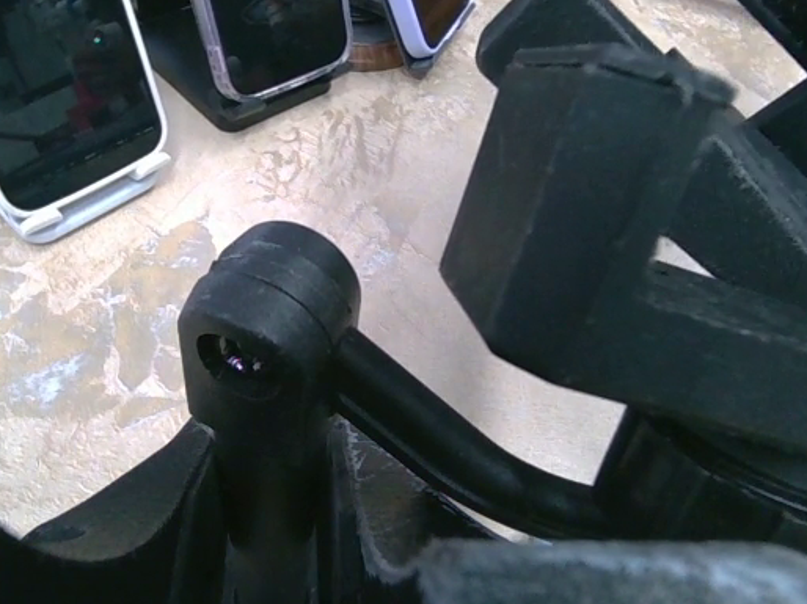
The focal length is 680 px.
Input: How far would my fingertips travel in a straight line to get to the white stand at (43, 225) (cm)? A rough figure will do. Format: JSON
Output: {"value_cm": 16}
